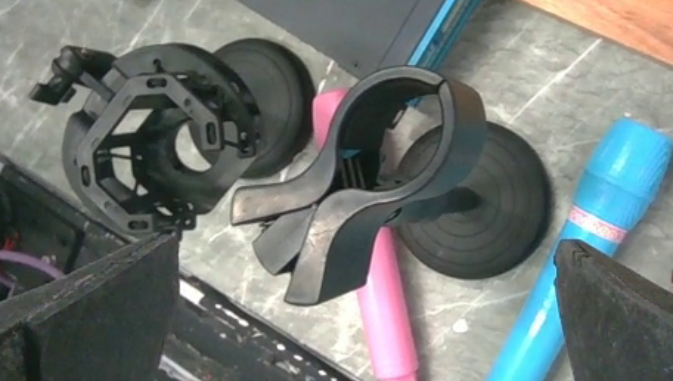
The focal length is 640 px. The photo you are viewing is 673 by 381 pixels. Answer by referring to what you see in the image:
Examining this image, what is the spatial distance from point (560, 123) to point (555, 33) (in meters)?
0.061

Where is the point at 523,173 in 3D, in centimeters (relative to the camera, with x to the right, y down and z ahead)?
(12.3, -1.1, 41.3)

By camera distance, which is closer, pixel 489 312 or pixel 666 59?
pixel 666 59

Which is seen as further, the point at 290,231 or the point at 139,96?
the point at 139,96

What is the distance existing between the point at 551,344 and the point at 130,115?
0.283 metres

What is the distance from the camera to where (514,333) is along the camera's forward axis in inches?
15.97

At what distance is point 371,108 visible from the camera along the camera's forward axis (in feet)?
0.758

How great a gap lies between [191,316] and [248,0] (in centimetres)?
25.8

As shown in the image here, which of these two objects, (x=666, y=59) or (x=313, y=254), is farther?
(x=666, y=59)

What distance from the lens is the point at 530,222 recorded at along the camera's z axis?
0.410 m

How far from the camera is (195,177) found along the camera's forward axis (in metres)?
0.380

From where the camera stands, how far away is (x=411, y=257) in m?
0.461

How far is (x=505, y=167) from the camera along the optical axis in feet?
1.366

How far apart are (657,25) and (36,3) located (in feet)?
1.767

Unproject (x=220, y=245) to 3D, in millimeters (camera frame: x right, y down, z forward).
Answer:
(-92, 44, 527)

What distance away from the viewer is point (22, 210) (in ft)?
1.978

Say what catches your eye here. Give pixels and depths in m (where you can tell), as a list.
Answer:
- pink microphone [385, 319]: 0.438 m
- clip [378, 172]

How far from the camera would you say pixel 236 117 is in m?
0.335
